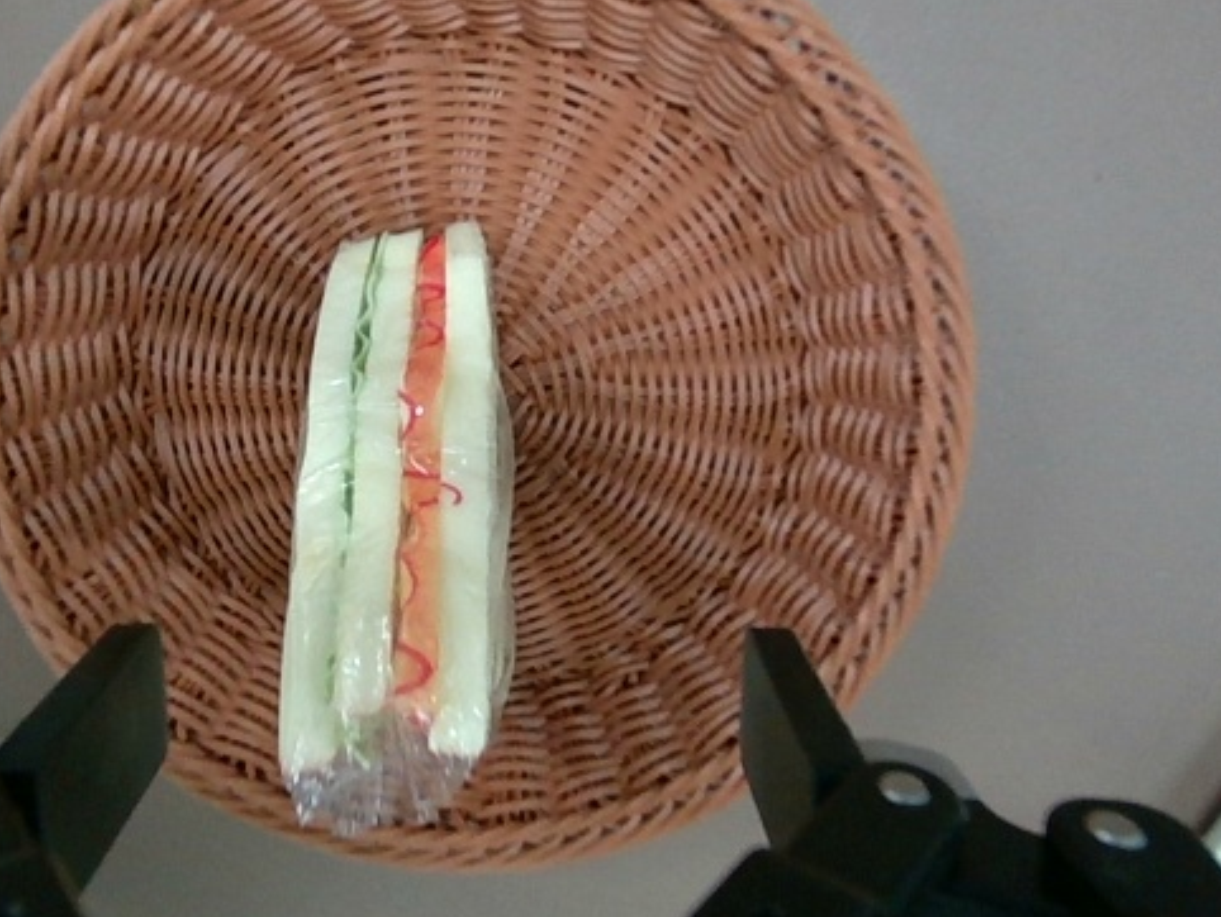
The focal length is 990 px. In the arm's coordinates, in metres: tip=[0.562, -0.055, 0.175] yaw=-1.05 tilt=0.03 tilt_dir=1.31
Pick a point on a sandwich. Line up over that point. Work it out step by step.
Sandwich: pixel (398, 515)
Where the gripper would land: (491, 482)
Error right in the image: about -0.022 m
Error up in the image: about -0.005 m
Image right, in the arm's axes = (cos(yaw), sin(yaw)) = (cos(-1.05), sin(-1.05)) = (0.498, -0.867)
Image up, in the arm's axes = (-sin(yaw), cos(yaw)) = (0.867, 0.498)
Move = error right * image right + error up * image up = -0.022 * (0.498, -0.867) + (-0.005) * (0.867, 0.498) = (-0.015, 0.017) m
New position = tip + move = (0.562, -0.055) + (-0.015, 0.017) = (0.547, -0.038) m
Distance to move = sqrt((-0.015)^2 + 0.017^2) = 0.023 m
Already lined up (within 0.02 m)? 0.023 >= 0.02, so no
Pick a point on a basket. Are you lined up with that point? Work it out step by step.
Basket: pixel (728, 340)
Where the gripper would land: (491, 482)
Error right in the image: about 0.072 m
Error up in the image: about 0.025 m
Image right, in the arm's axes = (cos(yaw), sin(yaw)) = (cos(-1.05), sin(-1.05)) = (0.498, -0.867)
Image up, in the arm's axes = (-sin(yaw), cos(yaw)) = (0.867, 0.498)
Move = error right * image right + error up * image up = 0.072 * (0.498, -0.867) + 0.025 * (0.867, 0.498) = (0.058, -0.050) m
New position = tip + move = (0.562, -0.055) + (0.058, -0.050) = (0.620, -0.105) m
Distance to move = sqrt(0.058^2 + (-0.050)^2) = 0.077 m
Lined up (within 0.02 m)? 0.077 >= 0.02, so no
